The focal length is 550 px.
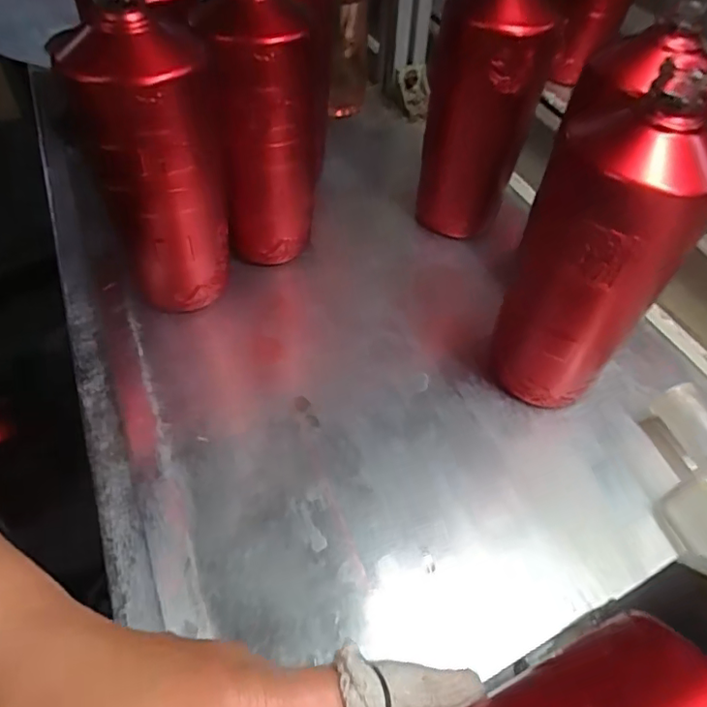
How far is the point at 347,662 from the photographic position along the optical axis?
0.189 meters

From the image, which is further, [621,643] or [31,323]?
[31,323]

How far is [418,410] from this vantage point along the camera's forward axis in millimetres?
384

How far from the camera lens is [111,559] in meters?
0.296

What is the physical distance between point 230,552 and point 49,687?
0.143 meters

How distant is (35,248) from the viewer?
4.022ft

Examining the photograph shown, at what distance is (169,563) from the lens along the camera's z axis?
296 millimetres

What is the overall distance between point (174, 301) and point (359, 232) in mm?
171

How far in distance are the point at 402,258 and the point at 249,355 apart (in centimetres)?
16.8

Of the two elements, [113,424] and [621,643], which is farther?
[113,424]

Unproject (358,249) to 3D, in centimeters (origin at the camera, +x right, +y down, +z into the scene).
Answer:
(0.5, -9.1, 47.7)

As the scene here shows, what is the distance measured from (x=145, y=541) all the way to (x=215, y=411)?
92 mm

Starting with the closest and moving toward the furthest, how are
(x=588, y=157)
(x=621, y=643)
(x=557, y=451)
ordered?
(x=621, y=643) → (x=588, y=157) → (x=557, y=451)

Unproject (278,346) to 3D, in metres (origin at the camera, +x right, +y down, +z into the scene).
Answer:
(-0.055, -0.005, 0.406)

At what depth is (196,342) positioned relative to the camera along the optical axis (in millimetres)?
398

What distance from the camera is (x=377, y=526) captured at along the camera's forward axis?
0.326 m

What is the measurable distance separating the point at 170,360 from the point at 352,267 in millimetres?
169

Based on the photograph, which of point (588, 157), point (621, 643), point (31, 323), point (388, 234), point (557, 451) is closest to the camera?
point (621, 643)

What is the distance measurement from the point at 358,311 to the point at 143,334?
0.537 ft

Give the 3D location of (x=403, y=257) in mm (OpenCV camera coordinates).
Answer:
(44, -85, 481)

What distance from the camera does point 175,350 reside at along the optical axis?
0.391m

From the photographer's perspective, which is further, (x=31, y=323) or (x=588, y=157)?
(x=31, y=323)

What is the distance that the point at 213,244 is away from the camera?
38.8 cm
